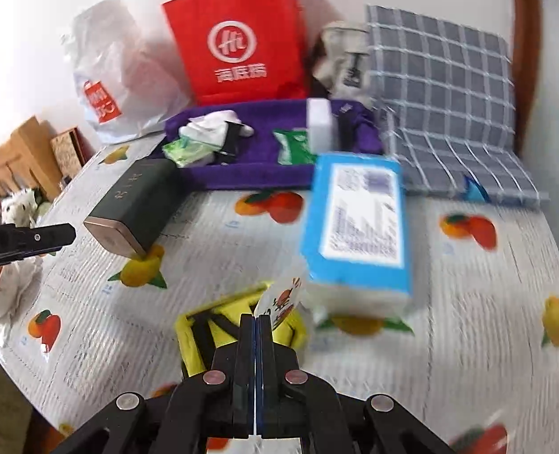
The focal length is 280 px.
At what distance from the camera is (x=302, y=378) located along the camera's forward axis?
7.5 cm

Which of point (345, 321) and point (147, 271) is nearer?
point (345, 321)

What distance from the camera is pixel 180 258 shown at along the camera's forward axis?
29.7cm

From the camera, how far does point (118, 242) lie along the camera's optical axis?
28.2 centimetres

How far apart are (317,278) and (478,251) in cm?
20.5

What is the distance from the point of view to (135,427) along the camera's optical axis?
4.8 cm

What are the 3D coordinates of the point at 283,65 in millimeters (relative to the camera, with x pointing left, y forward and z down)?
(-12, 433, -290)

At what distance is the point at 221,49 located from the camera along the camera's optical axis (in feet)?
1.39

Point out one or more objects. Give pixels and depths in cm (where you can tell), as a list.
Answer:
- blue tissue pack [358, 225]: 21.9 cm
- yellow pouch [218, 328]: 20.5 cm
- small white fruit-print sachet [281, 300]

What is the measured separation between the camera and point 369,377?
18.9 centimetres

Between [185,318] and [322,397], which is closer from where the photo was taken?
[322,397]

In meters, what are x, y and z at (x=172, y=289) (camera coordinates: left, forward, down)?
(0.112, 0.269, 0.065)

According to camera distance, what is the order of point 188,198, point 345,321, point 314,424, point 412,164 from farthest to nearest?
1. point 188,198
2. point 412,164
3. point 345,321
4. point 314,424

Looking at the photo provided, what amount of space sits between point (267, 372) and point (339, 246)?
5.56 inches

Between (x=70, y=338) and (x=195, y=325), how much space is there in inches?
7.30

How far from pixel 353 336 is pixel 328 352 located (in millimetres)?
26

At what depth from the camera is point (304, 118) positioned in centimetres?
45.5

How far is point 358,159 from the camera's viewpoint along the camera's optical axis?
27.5 cm
